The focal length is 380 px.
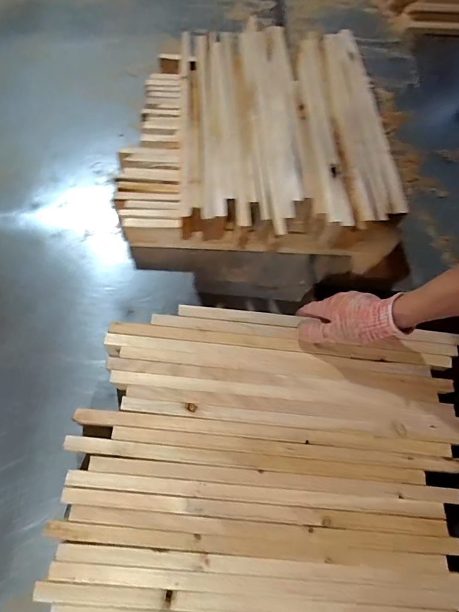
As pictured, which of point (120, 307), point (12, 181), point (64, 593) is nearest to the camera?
point (64, 593)

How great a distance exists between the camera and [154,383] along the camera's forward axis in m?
0.562

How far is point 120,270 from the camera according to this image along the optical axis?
682mm

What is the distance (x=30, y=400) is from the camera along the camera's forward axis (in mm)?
596

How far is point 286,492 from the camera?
1.722 ft

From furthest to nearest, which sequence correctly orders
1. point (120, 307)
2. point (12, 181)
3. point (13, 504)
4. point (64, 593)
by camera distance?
point (12, 181) → point (120, 307) → point (13, 504) → point (64, 593)

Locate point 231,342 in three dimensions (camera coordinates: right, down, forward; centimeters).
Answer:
(0.1, 5.5, 59.6)

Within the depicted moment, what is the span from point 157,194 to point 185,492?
0.494m

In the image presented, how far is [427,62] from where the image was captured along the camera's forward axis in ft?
3.583

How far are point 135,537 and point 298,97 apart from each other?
2.542 ft

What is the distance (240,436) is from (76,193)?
582 mm

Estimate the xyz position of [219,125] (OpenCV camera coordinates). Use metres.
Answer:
(-0.019, -0.333, 0.676)

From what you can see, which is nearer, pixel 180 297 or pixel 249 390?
pixel 249 390

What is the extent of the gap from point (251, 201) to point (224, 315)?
194 millimetres

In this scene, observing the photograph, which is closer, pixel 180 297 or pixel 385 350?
pixel 385 350

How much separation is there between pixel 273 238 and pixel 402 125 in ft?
1.982

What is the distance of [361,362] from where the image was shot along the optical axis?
0.602m

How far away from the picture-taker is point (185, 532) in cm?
49.2

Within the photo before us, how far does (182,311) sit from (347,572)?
15.66 inches

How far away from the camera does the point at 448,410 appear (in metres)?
0.588

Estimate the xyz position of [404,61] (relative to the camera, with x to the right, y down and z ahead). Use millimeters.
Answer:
(487, -690, 1066)

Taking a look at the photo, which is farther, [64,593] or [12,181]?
[12,181]

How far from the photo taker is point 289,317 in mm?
614
